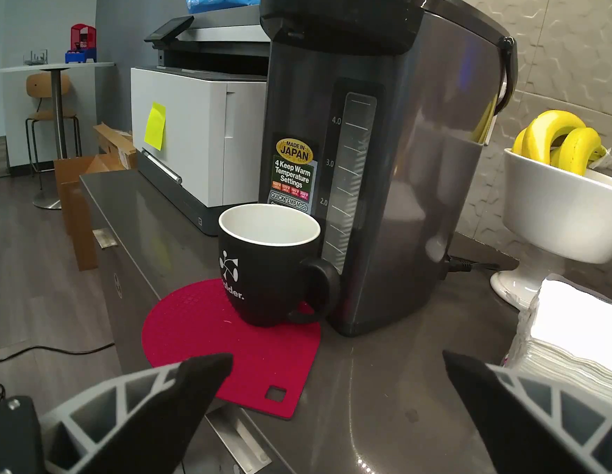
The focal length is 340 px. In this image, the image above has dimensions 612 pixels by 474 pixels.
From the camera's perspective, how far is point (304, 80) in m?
0.318

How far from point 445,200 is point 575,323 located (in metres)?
0.167

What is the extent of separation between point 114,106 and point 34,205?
1.044 m

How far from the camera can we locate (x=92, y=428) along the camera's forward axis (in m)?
0.063

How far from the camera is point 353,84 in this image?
28.6cm

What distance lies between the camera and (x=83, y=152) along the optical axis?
11.111ft

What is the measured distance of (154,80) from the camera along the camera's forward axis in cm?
58.5

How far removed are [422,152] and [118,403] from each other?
0.282 meters

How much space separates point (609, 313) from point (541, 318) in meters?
0.095

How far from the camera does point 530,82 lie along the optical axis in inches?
21.78

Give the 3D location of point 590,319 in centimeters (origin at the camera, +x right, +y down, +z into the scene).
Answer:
(25.9, 7.1, 26.2)

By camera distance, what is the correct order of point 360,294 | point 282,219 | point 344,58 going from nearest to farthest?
point 344,58 < point 360,294 < point 282,219

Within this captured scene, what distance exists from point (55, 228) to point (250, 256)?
2.668 meters

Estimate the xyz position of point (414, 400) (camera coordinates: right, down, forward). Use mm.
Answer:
(95, 145, 280)

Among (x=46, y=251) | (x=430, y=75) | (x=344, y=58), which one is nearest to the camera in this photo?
(x=430, y=75)

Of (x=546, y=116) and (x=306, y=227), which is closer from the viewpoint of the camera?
(x=306, y=227)

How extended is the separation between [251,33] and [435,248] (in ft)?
1.481

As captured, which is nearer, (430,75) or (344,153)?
(430,75)

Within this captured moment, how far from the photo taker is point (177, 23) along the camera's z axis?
2.227 ft

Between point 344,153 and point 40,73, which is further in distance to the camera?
point 40,73

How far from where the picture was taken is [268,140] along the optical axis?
0.369 meters

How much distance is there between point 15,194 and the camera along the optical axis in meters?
2.794

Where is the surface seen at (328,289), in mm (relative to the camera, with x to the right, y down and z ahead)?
(20, 47, 314)
